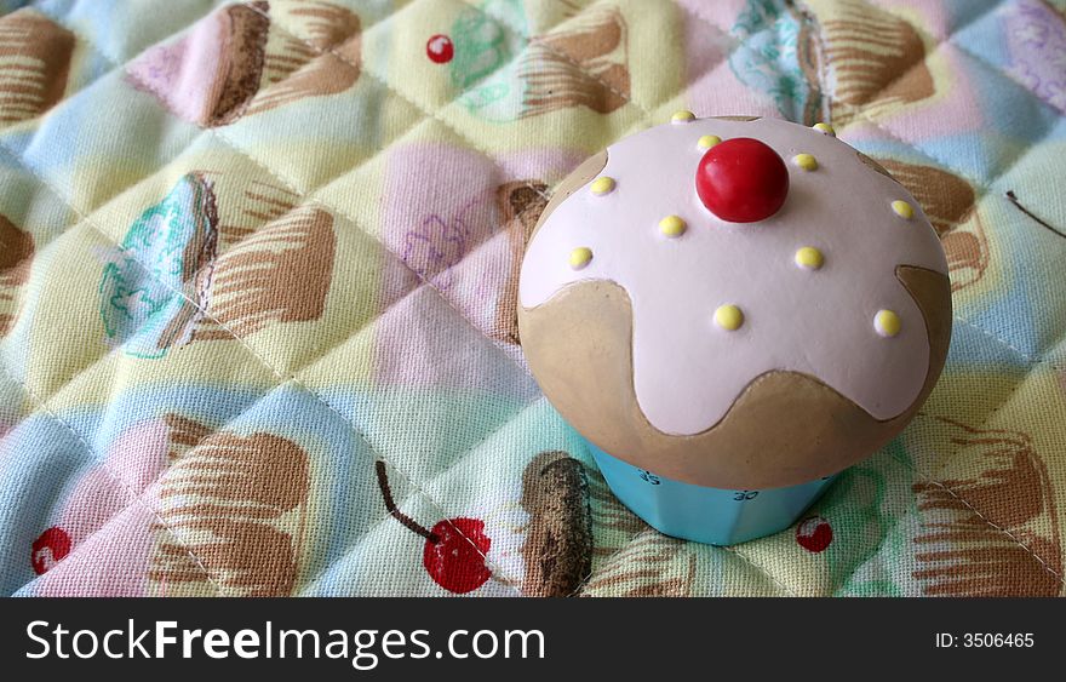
the ceramic cupcake figurine width (real): 3.0 inches
estimated 3D distance, the ceramic cupcake figurine near (x=733, y=319) to the red cherry on top near (x=741, y=181): 1.0 inches
the red cherry on top near (x=741, y=181) width (real): 0.7 inches
